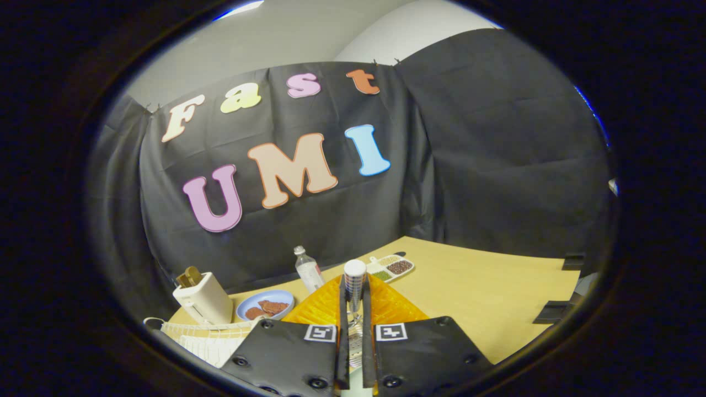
**Question:** Depth to the spot at (355, 274), please. Reply in plain English.
**Answer:** It's 0.095m away.

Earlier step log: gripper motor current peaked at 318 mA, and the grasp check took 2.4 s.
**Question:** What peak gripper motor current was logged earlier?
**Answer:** 318 mA

**Question:** How far is pixel (410, 154) to the blue plate at (251, 302)? Reply in plain English.
**Answer:** Roughly 1.111m.

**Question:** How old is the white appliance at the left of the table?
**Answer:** I can't tell its age from the photo.

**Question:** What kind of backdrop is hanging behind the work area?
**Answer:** Black fabric curtains

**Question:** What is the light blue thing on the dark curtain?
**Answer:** It's a large cutout of the letter I.

